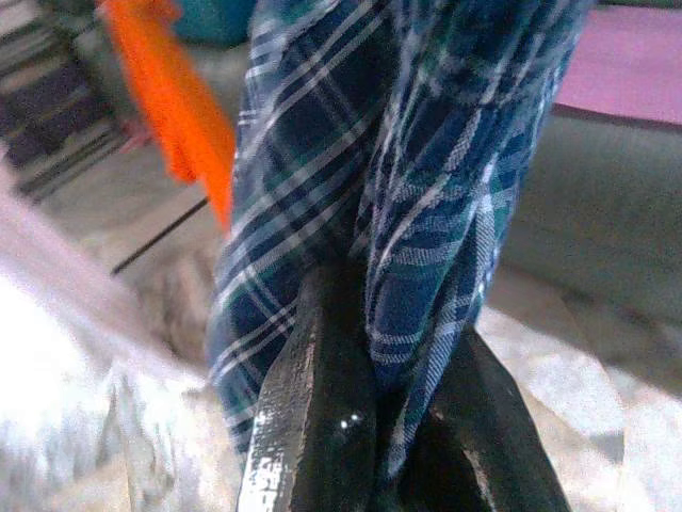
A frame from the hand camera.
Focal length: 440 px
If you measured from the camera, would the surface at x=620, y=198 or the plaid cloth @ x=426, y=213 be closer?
Pretty sure it's the plaid cloth @ x=426, y=213.

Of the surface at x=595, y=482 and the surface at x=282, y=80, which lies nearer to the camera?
The surface at x=282, y=80 is nearer.

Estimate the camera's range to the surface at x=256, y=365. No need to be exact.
The surface at x=256, y=365 sits about 0.11 meters away.

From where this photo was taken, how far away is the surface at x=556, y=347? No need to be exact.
Depth: 0.83 meters.

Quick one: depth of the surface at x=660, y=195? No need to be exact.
The depth is 0.54 meters.

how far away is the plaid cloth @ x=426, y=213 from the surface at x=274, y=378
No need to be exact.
Roughly 0.03 meters.

